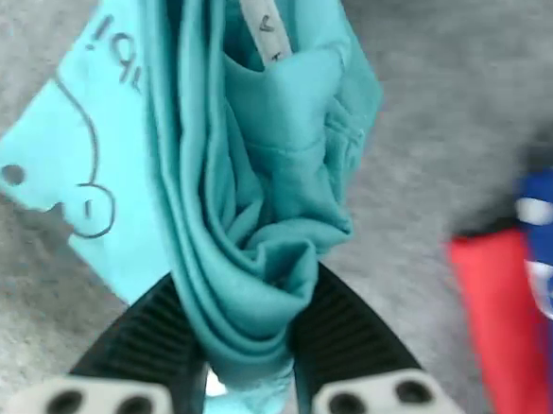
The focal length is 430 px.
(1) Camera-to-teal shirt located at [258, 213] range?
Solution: 0.116 meters.
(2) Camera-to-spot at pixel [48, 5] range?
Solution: 0.171 meters.
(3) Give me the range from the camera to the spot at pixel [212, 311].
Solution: 0.099 meters.
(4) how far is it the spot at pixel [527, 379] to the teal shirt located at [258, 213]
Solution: 0.169 meters.
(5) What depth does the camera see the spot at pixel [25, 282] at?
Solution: 0.241 meters.
